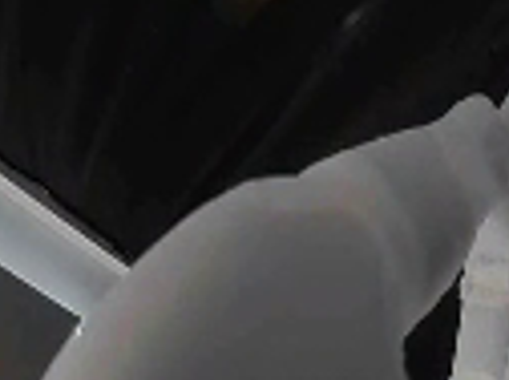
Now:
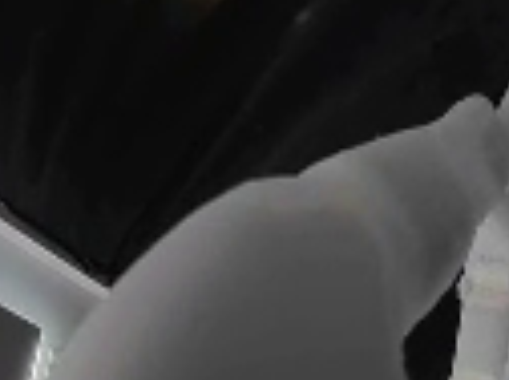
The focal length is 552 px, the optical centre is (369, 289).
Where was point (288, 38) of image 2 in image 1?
[338, 39]
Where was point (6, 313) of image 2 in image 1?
[47, 301]
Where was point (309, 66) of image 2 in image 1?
[358, 69]
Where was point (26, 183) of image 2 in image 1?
[69, 173]
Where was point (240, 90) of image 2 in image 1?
[288, 90]
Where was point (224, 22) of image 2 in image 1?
[273, 20]
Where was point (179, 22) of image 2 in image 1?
[228, 18]
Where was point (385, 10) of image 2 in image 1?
[438, 15]
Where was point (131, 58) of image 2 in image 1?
[179, 53]
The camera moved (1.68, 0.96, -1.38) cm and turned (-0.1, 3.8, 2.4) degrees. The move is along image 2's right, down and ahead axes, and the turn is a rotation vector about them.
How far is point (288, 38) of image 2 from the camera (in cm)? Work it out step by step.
Match in image 1: (338, 39)
Lens distortion: too large to triangulate
Estimated depth ≈ 117.8 cm
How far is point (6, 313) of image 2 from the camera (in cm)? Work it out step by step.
Match in image 1: (47, 301)
Lens distortion: too large to triangulate
Estimated depth ≈ 116.6 cm
